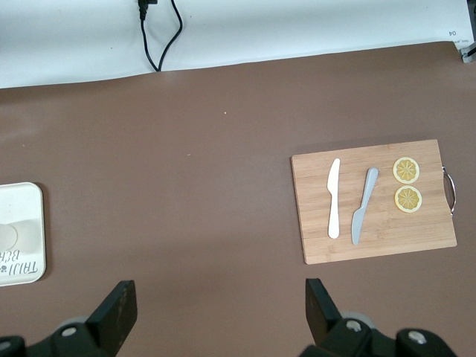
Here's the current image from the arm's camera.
Quick one: in the image, is the wooden cutting board at 392,230 down or up from the grey knife at 372,174? down
Would the wooden cutting board at 392,230 be too wide to fit between fingers spread 500mm apart? (Y/N) N
Which lateral direction should the grey knife at 372,174 be displaced in so that it is horizontally centred in the frame, the camera remaining stationary? left
In camera terms, the target is the white knife at 332,180: what left/right, up/down and forward/back move should the grey knife at 372,174 make to get there? Give it in millimetres. Positive means right and down and forward. [-87, +13, +3]
